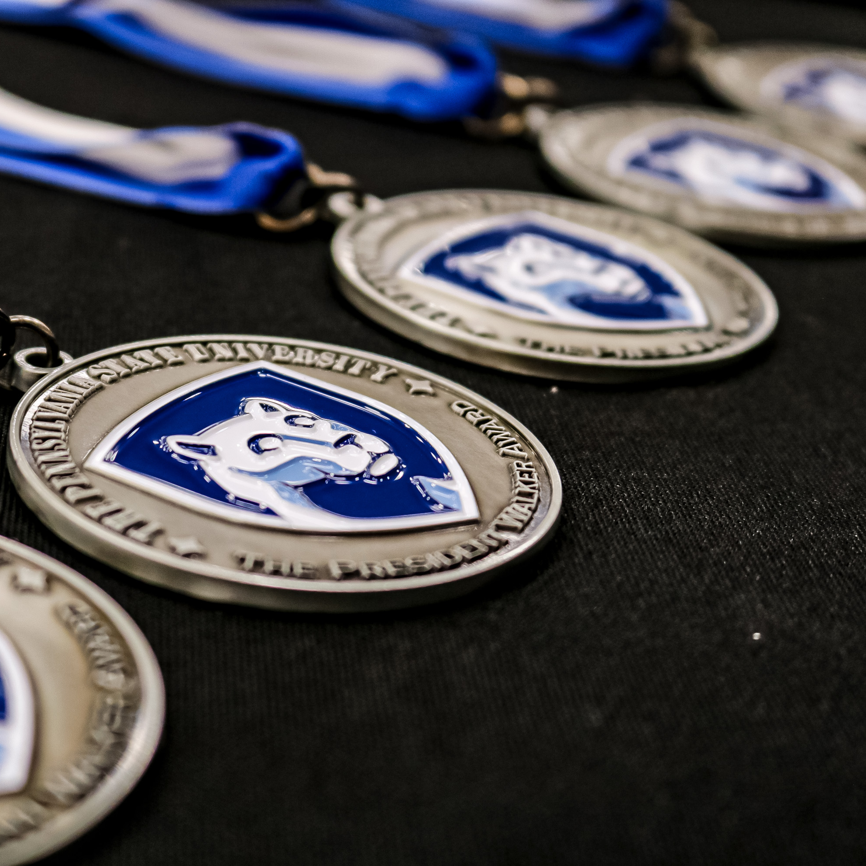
Depth-wise, of the blurred medallion in background at [551, 286] and the silver medallion at [280, 475], the nearer is the silver medallion.
The camera is separated from the blue enamel shield at [289, 455] by 20.0 centimetres.
Pixel [559, 654] lies at roughly 18.5 centimetres from the camera.
The photo places pixel [244, 691] at a depth of 17.8 centimetres.
The vector from the blurred medallion in background at [551, 286] to the blue enamel shield at [289, 455] has a length of 6.2 centimetres.
Looking at pixel [843, 174] and pixel [518, 624], what sits nearer the lens is pixel [518, 624].
